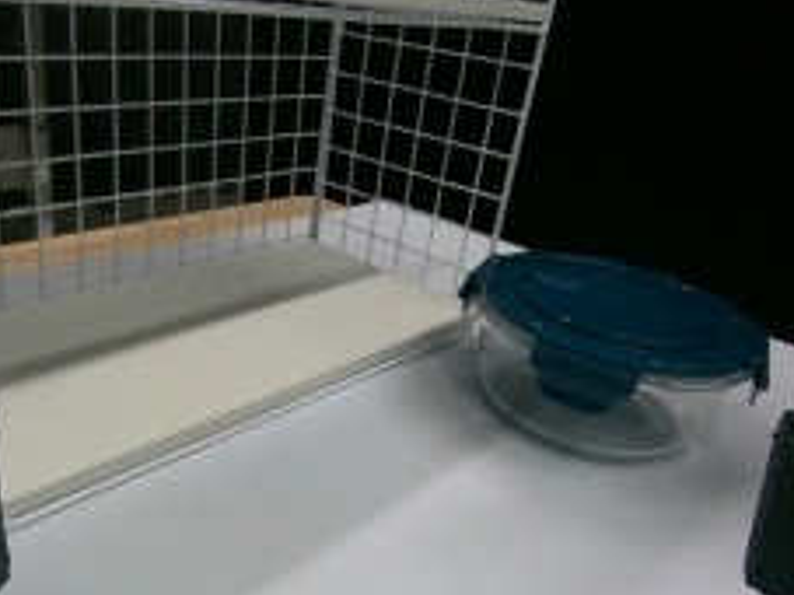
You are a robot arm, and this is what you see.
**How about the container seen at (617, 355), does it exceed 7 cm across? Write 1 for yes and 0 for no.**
1

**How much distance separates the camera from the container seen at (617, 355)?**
34.7 cm

